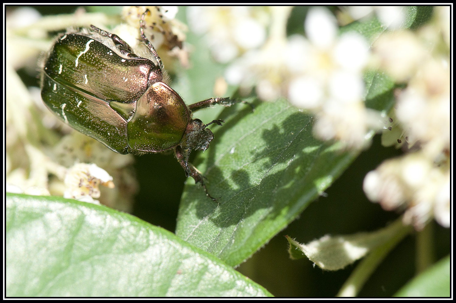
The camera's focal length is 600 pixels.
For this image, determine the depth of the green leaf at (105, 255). About 2.0 inches from the camera.
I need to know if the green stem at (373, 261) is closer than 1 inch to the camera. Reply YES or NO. NO.
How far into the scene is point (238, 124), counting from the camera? 2.4 inches or so.
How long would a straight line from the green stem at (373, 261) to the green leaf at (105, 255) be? Somewhere around 1.2 inches.
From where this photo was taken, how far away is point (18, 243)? 2.0 inches from the camera.
